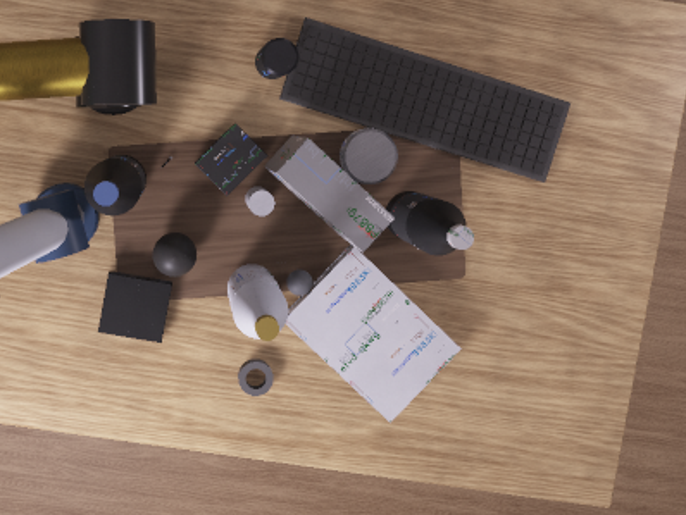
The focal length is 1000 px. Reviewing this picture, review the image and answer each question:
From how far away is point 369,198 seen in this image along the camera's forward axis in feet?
4.406

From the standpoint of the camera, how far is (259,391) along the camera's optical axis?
155.0 centimetres

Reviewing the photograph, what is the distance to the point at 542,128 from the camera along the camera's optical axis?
1.565 meters

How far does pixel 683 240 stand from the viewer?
2515 millimetres

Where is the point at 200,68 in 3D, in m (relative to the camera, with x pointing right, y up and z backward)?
(-0.216, 0.288, -1.487)

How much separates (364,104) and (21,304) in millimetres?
608

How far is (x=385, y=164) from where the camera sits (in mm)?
1513

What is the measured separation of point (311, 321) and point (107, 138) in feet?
1.366

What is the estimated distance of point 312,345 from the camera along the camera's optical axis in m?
1.535

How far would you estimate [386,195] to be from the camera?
5.104 feet

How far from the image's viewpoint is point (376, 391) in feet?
5.119

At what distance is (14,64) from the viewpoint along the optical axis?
112.0 cm

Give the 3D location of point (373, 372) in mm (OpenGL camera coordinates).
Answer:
(44, -176, -1555)

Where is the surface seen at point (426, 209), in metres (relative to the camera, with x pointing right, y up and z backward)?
(0.112, 0.066, -1.367)
